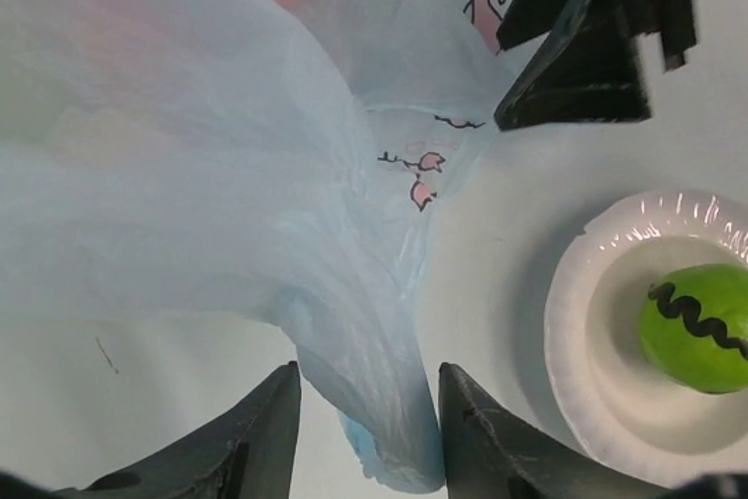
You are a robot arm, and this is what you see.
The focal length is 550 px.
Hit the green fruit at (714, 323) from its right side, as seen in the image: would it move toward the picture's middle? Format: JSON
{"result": "yes"}
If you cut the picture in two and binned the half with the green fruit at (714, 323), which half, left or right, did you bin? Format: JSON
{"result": "right"}
